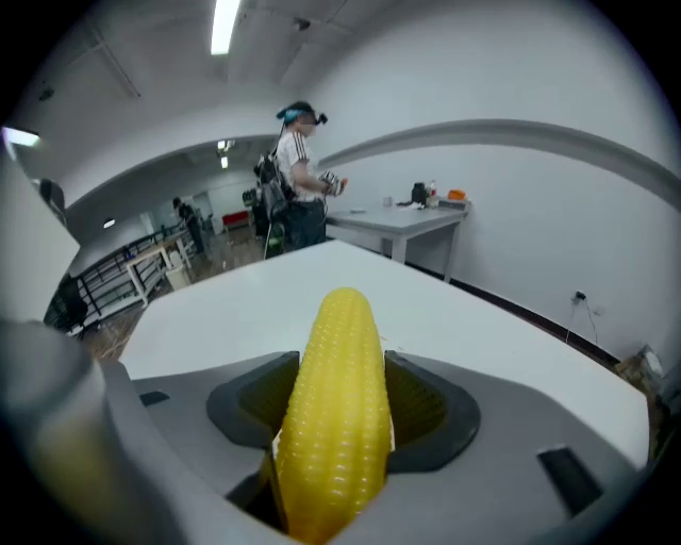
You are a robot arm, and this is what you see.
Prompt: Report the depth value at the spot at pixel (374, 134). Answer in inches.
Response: 56.9 inches

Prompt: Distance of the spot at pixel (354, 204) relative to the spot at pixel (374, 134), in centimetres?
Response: 96.6 centimetres

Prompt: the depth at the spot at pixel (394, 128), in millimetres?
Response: 1246 millimetres

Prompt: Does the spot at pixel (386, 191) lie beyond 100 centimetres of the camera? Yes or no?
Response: Yes

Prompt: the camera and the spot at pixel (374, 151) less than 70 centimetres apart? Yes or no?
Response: No

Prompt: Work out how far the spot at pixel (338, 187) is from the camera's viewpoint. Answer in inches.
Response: 41.2 inches

